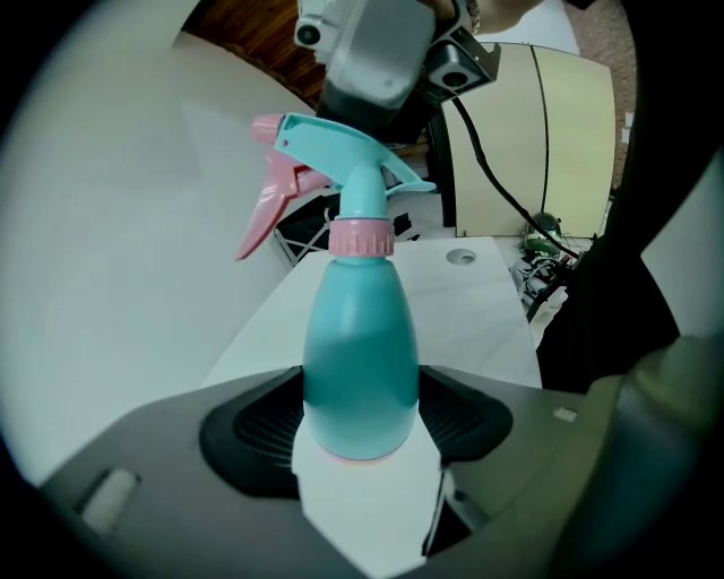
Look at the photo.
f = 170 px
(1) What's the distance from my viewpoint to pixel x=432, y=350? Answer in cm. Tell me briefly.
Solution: Looking through the camera, pixel x=432, y=350 is about 22.5 centimeters away.
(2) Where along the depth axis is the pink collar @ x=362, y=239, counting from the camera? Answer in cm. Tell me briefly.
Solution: The camera sees the pink collar @ x=362, y=239 at a depth of 6.5 centimeters.
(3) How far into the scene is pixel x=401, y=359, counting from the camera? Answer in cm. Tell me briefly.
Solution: In camera coordinates, pixel x=401, y=359 has a depth of 7.2 centimeters.
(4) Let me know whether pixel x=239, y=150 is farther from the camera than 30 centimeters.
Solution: yes
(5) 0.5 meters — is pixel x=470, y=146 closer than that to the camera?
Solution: no
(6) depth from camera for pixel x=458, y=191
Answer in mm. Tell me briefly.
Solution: Pixel x=458, y=191 is at a depth of 1315 millimeters.
